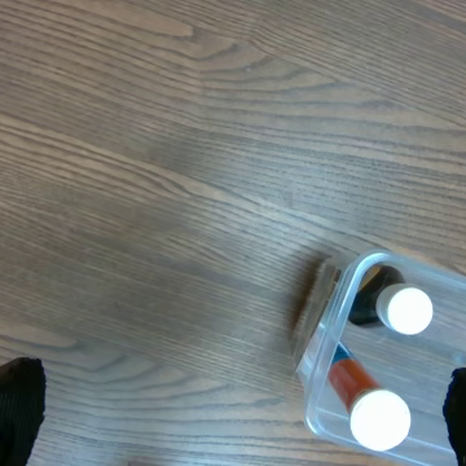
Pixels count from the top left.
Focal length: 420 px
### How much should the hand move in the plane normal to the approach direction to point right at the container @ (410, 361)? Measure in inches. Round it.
6 in to the right, 8 in down

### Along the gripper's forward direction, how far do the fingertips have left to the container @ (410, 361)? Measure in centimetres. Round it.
22 cm

